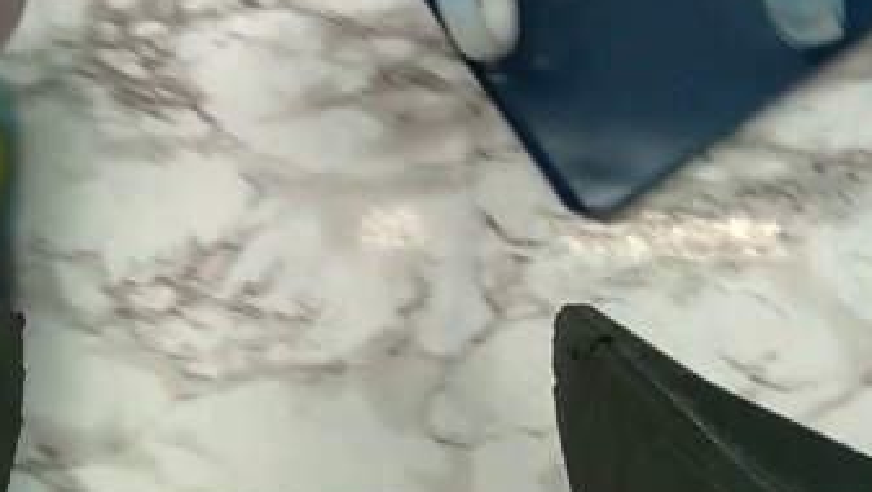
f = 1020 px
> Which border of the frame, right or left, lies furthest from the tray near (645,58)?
left
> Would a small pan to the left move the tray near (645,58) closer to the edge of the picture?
yes
